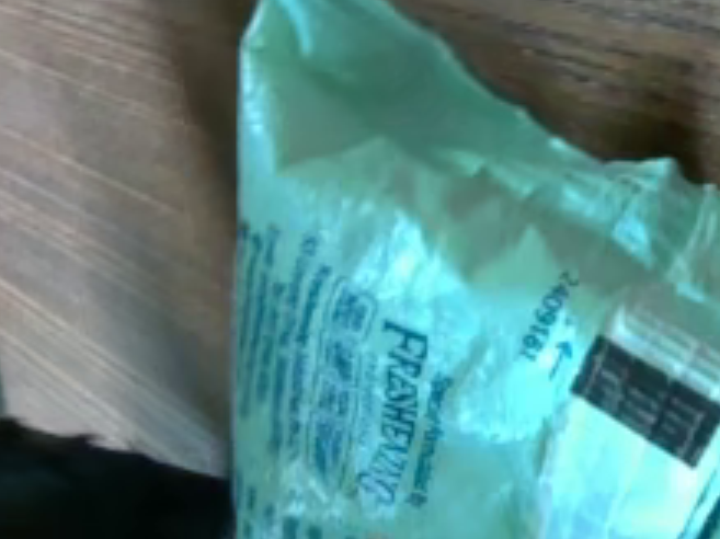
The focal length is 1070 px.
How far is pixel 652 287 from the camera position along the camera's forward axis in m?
0.079

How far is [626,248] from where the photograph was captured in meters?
0.081

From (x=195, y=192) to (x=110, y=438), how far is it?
0.233 ft

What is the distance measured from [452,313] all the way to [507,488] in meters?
0.016

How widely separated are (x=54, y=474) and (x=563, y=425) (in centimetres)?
9.1

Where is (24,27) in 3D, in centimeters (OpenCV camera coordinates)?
(-5.5, -4.1, 19.7)

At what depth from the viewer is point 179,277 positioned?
17.6 cm

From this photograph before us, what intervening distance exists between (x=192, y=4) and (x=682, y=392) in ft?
0.328

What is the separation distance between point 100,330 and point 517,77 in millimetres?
120

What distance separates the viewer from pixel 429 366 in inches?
3.63

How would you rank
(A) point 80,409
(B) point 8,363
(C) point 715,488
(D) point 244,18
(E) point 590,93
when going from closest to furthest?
1. (C) point 715,488
2. (E) point 590,93
3. (D) point 244,18
4. (A) point 80,409
5. (B) point 8,363

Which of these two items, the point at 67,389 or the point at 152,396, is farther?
the point at 67,389

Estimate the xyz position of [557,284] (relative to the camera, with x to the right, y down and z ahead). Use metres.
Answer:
(0.015, 0.001, 0.082)

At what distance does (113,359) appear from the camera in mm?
205

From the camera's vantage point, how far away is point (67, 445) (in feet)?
0.529

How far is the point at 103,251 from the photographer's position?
196 millimetres

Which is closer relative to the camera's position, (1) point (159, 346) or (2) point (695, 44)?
(2) point (695, 44)

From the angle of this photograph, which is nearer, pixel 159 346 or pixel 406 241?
pixel 406 241

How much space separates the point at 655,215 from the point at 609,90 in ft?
0.069

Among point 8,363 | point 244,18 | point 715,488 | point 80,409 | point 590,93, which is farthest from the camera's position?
point 8,363

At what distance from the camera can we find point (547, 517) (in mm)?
87

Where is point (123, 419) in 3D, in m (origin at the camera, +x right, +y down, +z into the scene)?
(-0.042, 0.028, 0.209)

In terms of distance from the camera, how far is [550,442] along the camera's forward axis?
0.085m
